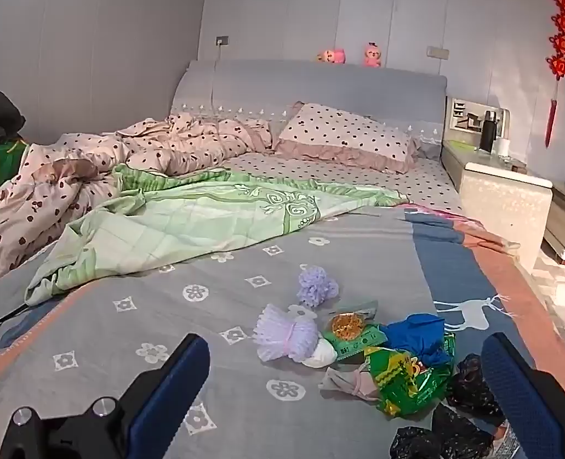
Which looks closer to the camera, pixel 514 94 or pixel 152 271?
pixel 152 271

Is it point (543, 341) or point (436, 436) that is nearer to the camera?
point (436, 436)

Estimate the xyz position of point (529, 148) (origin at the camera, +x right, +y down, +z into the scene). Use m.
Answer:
(1.850, -0.649, 2.018)

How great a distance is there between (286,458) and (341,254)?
1.589 feet

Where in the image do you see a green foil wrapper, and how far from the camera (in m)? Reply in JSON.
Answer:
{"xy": [405, 377], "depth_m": 0.315}

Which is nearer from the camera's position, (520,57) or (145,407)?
(145,407)

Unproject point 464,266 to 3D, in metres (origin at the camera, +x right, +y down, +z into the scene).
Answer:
(0.378, 0.078, 0.627)

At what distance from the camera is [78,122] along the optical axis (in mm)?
1629

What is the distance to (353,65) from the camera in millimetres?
2158

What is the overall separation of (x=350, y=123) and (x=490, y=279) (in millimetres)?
1486

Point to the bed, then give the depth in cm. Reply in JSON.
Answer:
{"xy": [112, 349], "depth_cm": 40.1}

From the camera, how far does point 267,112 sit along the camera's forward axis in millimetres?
2197

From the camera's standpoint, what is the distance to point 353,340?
42.4cm

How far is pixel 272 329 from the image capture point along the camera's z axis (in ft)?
1.333

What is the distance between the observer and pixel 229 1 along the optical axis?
236.0 centimetres

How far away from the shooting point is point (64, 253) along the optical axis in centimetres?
68.5

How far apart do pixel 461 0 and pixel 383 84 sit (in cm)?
97.0

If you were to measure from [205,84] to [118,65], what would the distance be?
75.4 centimetres

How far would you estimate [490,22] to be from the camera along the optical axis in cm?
178.4
